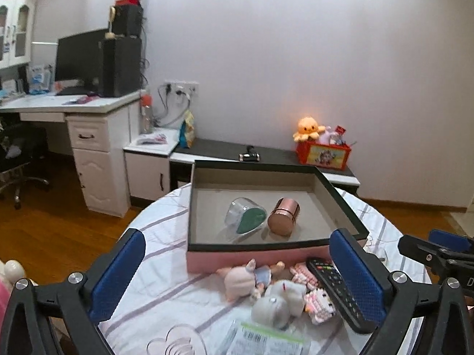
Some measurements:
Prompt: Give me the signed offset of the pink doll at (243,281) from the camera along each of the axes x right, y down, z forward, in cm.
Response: [1.0, 14.0, 24.5]

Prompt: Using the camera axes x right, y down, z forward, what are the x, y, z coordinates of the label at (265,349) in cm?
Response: [3.0, 18.1, 16.3]

